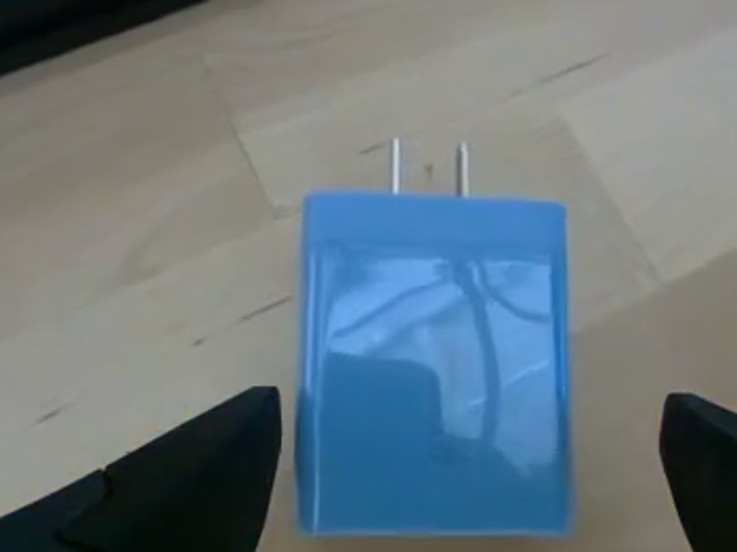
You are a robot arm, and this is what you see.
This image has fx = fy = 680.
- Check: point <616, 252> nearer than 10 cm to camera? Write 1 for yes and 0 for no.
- 0
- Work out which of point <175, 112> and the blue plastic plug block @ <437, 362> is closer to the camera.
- The blue plastic plug block @ <437, 362>.
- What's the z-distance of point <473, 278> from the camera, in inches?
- 4.3 in.
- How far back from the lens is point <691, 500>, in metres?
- 0.092 m.
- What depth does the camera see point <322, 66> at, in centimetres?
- 14.8 cm.
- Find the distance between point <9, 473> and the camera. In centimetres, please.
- 12.5 cm.
